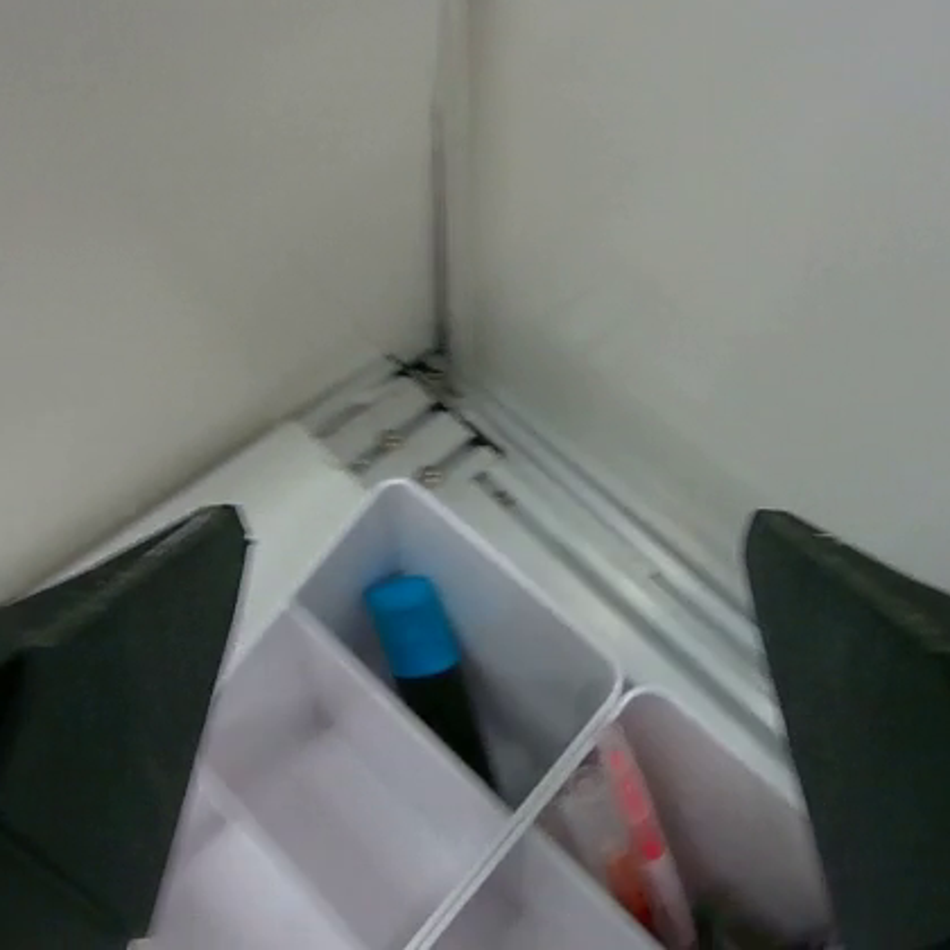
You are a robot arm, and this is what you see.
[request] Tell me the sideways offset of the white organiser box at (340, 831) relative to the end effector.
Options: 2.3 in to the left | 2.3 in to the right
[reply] 2.3 in to the left
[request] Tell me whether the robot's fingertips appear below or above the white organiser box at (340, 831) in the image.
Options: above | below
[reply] above
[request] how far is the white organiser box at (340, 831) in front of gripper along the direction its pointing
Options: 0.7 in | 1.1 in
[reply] 0.7 in
